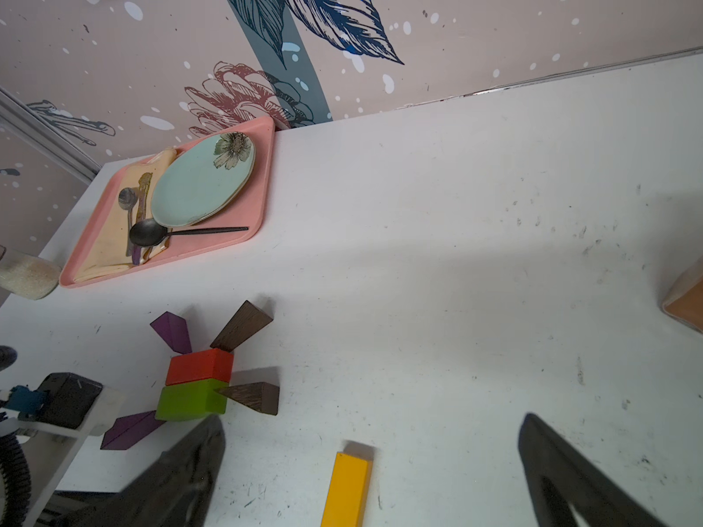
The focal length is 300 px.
### Can you tell how far the spot at pixel (138, 272) is from the camera?
A: 48.8 cm
B: 10.9 cm
C: 23.1 cm
A

### Guess how far the spot at pixel (440, 335) is from the lens.
A: 14.3 cm
B: 28.5 cm
B

### What's the depth of the spot at pixel (624, 457) in this frame?
A: 45.0 cm
B: 13.4 cm
C: 20.1 cm
D: 30.0 cm
C

### How far is the spot at pixel (176, 202) from where the picture was taken?
A: 18.9 cm
B: 52.1 cm
C: 31.4 cm
D: 86.5 cm
B

### Which is farther away in this picture, the spot at pixel (538, 53) or the spot at pixel (631, 81)?
A: the spot at pixel (538, 53)
B: the spot at pixel (631, 81)
A

### How far off is the spot at pixel (631, 81) from the spot at pixel (366, 52)?
A: 35.3 cm
B: 60.6 cm
A

